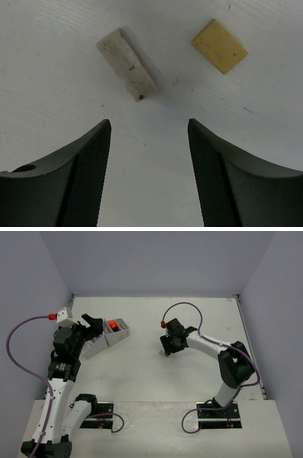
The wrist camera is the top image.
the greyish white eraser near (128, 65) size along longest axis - 5.2 centimetres
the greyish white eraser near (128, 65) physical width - 2.1 centimetres
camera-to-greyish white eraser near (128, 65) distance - 16.6 centimetres
